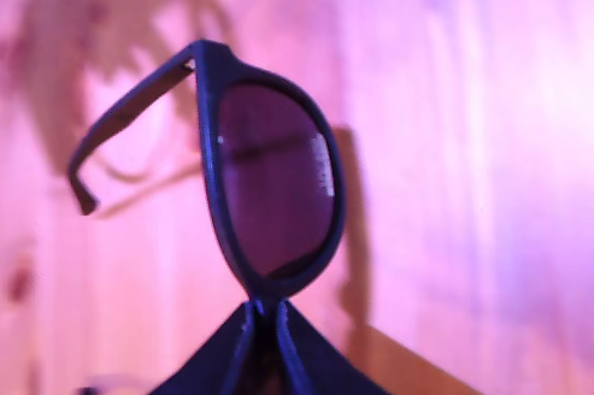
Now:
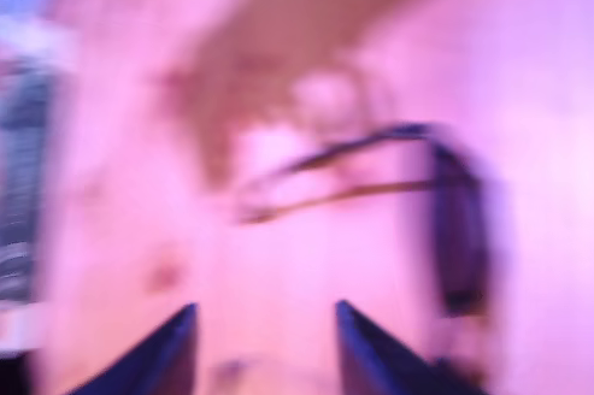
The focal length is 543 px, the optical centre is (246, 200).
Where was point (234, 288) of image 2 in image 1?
[80, 297]
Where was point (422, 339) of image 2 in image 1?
hidden
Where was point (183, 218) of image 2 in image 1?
[20, 219]
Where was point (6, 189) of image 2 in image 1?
out of view
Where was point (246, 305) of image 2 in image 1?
[95, 316]
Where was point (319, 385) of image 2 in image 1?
out of view
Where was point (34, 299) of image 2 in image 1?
out of view
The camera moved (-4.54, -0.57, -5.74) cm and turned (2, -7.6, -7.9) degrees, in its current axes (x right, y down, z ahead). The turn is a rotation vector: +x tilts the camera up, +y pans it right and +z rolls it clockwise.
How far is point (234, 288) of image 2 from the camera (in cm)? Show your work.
Same point in image 1: (80, 297)
Lens distortion: small
Corrected for the turn = (80, 297) rotated by (-2, 7.6, 7.9) degrees = (143, 295)
Shift in x = 143 - 234 = -91 px
Pixels from centre = 143 - 246 = -103 px
Depth = (focal length × move right - pixels from centre × move ahead) / shift = (543 × (-4.54) - (-103) × (-5.74)) / (-91) = (-2465.22 - 591.22) / (-91) = -3056.44 / (-91) = 33.6 cm
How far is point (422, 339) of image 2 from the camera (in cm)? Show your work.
Same point in image 1: hidden, so can't triangulate
Depth by eye ≈ 23.9 cm
